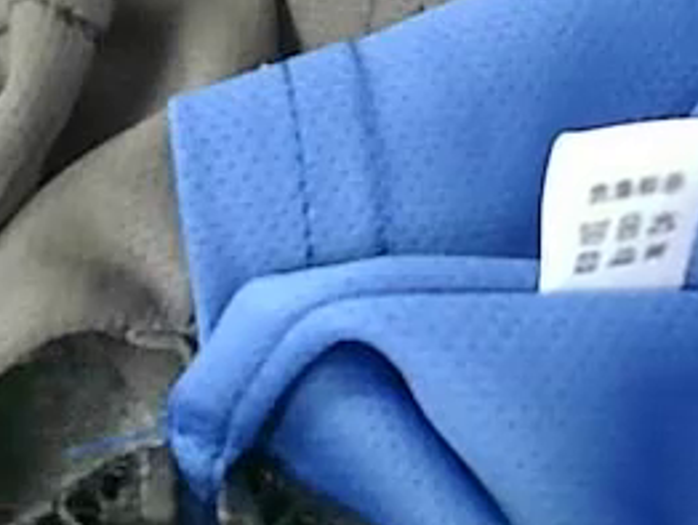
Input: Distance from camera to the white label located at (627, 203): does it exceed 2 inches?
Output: yes
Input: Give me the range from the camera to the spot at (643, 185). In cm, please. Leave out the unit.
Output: 9.6
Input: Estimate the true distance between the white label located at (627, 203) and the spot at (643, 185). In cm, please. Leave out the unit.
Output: 0.2
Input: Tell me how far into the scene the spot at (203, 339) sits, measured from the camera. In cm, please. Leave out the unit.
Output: 11.3
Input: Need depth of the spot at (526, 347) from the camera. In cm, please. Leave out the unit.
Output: 10.4
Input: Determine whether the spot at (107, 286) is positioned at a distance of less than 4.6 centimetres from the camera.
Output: no
